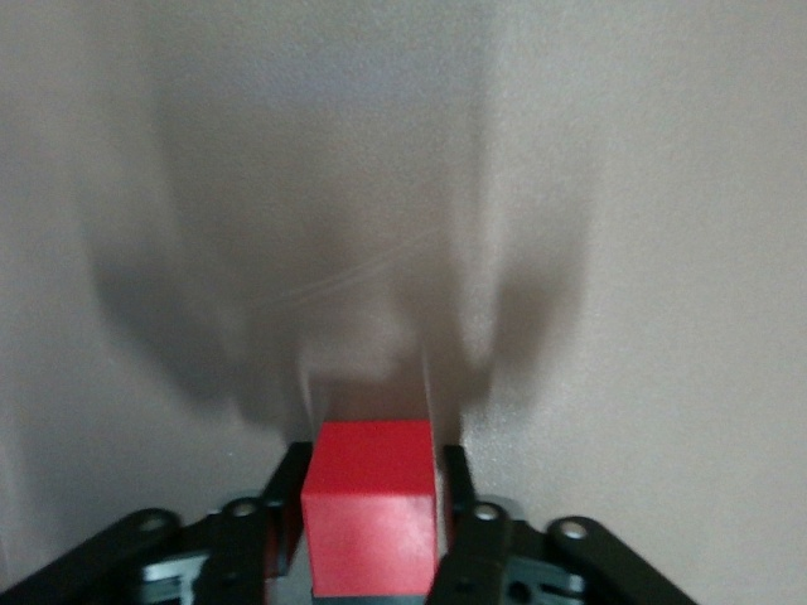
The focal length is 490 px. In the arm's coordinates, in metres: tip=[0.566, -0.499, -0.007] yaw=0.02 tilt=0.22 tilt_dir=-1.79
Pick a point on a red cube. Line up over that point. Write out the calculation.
Red cube: at (372, 516)
Spot straight below the gripper: (376, 492)
Error right in the image ≈ 0.004 m
Error up in the image ≈ 0.023 m (as if seen from straight overhead; perspective puts the point's pixel below the landing spot)
Image right, in the arm's axes = (cos(yaw), sin(yaw)) = (cos(0.02), sin(0.02)) = (1.000, 0.020)
Image up, in the arm's axes = (-sin(yaw), cos(yaw)) = (-0.020, 1.000)
Move = error right × image right + error up × image up = 0.004 × (1.000, 0.020) + 0.023 × (-0.020, 1.000) = (0.004, 0.023) m
Goal = tip + move = (0.566, -0.499) + (0.004, 0.023) = (0.570, -0.476) m
Distance to move = √(0.004² + 0.023²) = 0.023 m
Lined up before the move (within 0.02 m)? 0.023 ≥ 0.02, so no
